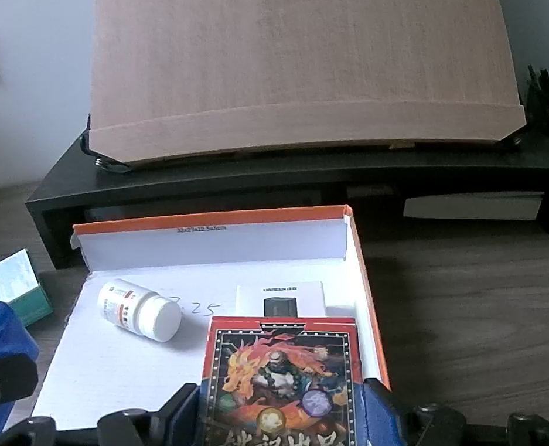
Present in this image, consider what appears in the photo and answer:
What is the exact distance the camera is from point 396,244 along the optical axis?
0.359m

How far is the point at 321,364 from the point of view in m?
0.133

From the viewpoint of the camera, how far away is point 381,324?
28.8 cm

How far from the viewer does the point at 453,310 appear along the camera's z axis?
0.293m

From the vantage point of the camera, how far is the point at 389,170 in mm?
318

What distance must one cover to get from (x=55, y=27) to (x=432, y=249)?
0.483 m

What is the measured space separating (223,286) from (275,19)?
22.9 centimetres

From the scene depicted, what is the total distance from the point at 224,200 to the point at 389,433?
261 mm

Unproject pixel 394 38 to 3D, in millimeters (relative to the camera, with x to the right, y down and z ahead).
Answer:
(101, -163, 346)

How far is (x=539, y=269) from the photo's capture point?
1.048 feet

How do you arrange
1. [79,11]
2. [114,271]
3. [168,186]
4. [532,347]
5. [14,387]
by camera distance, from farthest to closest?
[79,11]
[114,271]
[168,186]
[532,347]
[14,387]

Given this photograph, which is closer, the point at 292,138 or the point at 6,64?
the point at 292,138

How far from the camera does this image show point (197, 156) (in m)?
0.340

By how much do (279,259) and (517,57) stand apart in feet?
1.317

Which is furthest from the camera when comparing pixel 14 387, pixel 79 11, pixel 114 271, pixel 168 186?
pixel 79 11

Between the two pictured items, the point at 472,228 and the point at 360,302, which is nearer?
the point at 360,302

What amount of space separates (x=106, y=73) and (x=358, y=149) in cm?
22.8

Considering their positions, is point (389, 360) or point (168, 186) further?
point (168, 186)

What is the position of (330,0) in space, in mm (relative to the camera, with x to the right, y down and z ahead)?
(47, -197, 348)

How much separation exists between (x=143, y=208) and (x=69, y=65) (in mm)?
275

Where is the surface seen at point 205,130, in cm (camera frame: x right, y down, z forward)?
(-5.3, -7.3, 33.6)

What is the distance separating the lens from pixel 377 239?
365 millimetres

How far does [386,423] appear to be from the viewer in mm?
96
